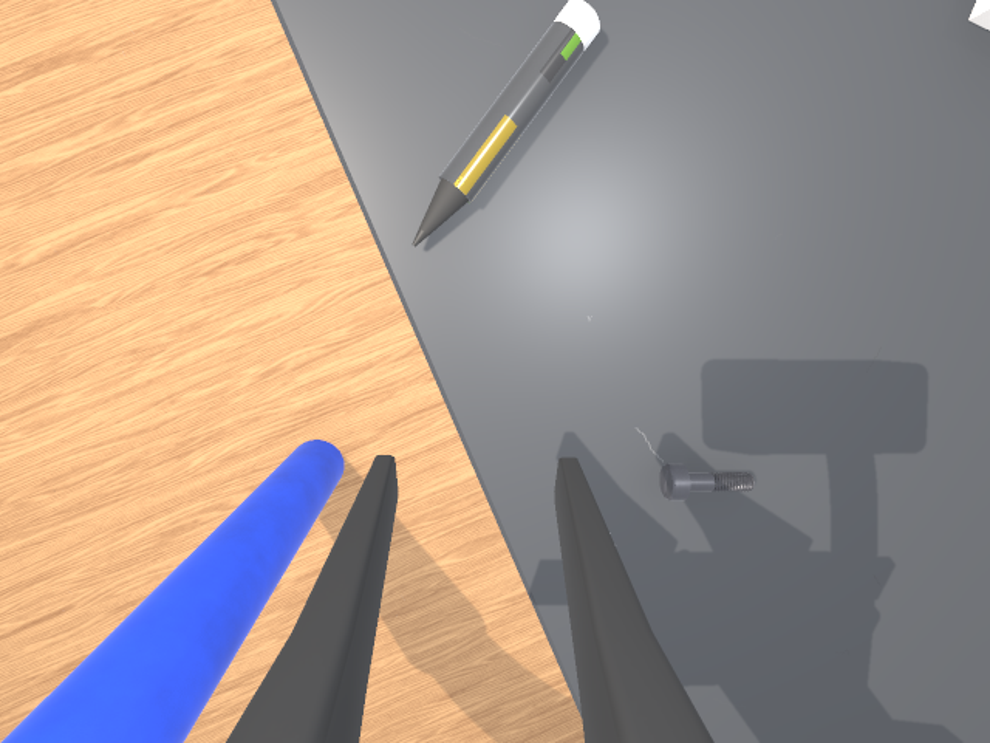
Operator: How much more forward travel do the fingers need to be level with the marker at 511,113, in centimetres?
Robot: 12.6 cm or so.
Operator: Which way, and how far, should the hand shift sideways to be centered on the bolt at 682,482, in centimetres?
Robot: Roughly 8.1 cm to the right.
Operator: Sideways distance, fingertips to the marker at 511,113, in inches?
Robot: Just about 0.5 in to the right.
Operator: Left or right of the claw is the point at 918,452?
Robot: The point at 918,452? right.
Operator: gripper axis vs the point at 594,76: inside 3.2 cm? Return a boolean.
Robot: False
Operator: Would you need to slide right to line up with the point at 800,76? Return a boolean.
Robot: True
